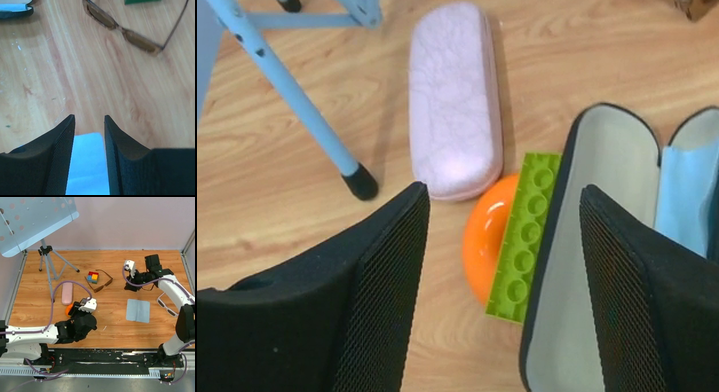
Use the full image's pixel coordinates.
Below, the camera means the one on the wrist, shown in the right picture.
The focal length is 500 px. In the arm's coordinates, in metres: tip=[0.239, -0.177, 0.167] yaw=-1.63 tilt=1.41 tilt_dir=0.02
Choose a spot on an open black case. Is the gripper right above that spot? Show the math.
Open black case: at (599, 145)
Going straight down, the gripper lands at: (617, 297)
Error right in the image ≈ 0.007 m, ignoring height (the point only appears left of the landing spot because of the viewpoint)
Error up in the image ≈ 0.073 m
Image right, in the arm's axes = (cos(yaw), sin(yaw)) = (cos(-1.63), sin(-1.63)) = (-0.059, -0.998)
Image up, in the arm's axes = (-sin(yaw), cos(yaw)) = (0.998, -0.059)
Move = error right · image right + error up · image up = 0.007 · (-0.059, -0.998) + 0.073 · (0.998, -0.059) = (0.072, -0.011) m
New position = tip + move = (0.239, -0.177) + (0.072, -0.011) = (0.311, -0.188) m
Distance to move = √(0.072² + (-0.011)²) = 0.073 m
Lined up (within 0.02 m)? 0.073 ≥ 0.02, so no
